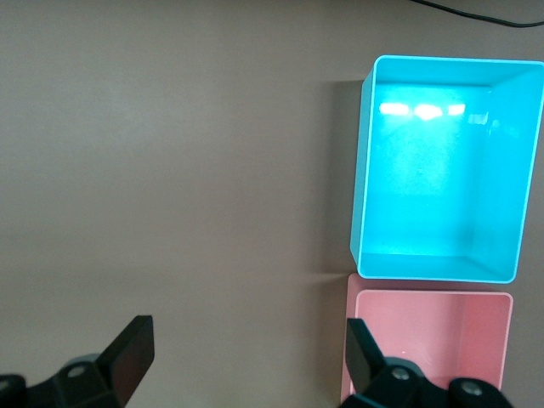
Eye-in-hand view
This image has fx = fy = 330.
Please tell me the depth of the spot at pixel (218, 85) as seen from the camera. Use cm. I'd say 55.1 cm.
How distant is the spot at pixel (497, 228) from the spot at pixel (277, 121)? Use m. Around 0.399 m, point to point.
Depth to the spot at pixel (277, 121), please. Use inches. Approximately 22.0 in.
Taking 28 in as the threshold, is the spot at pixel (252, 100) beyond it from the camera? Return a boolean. False
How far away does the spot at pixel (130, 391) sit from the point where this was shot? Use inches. I'd say 5.0 in.
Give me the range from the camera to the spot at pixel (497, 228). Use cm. Roughly 52.6 cm from the viewpoint.
